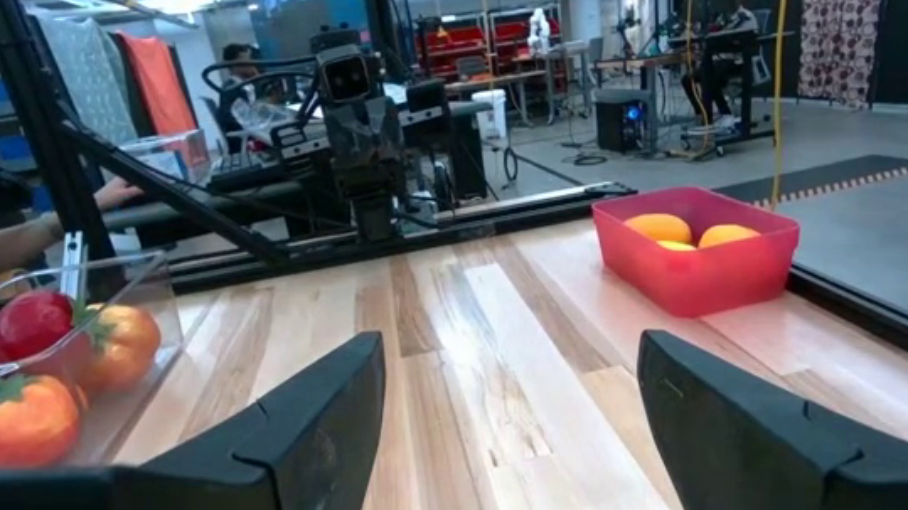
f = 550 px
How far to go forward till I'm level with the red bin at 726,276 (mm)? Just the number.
341

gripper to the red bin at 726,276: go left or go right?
right

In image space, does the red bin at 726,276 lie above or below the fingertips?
above

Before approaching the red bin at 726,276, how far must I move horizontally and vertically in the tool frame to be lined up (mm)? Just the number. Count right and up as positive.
214, -115

